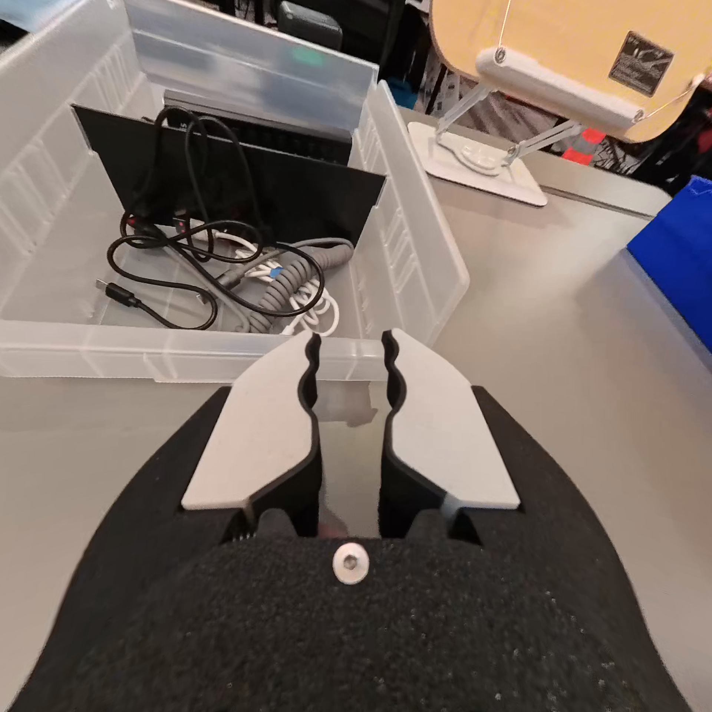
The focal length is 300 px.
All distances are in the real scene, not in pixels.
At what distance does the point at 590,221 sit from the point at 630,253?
0.259 feet

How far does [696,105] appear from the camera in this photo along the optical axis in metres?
2.07

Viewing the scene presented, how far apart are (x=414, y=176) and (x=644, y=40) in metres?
0.39

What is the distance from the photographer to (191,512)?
60 mm

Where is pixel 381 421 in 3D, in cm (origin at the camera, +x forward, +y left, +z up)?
(20.4, -1.7, -4.5)

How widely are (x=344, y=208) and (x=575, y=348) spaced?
26.6 centimetres

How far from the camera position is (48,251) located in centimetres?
15.8

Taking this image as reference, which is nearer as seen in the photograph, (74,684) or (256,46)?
(74,684)

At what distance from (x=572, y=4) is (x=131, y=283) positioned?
19.55 inches

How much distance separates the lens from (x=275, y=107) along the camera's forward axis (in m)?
0.30

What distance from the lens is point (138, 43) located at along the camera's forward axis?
9.72 inches

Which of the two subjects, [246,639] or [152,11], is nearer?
[246,639]

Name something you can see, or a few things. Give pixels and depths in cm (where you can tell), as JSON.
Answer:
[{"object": "grey coiled cable", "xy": [285, 281]}, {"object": "white cable", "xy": [319, 312]}, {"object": "black divider", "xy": [308, 208], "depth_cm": 24.3}, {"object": "white stand", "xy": [478, 161], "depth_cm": 46.5}, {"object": "clear plastic bin", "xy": [408, 246]}, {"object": "black cable", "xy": [155, 282]}]

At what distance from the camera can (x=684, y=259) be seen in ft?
1.30

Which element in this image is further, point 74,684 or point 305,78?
point 305,78

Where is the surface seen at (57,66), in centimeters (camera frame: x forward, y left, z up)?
(16.5, 16.5, 16.0)

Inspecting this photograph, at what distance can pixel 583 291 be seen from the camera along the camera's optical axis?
0.37m

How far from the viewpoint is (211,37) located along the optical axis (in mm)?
251
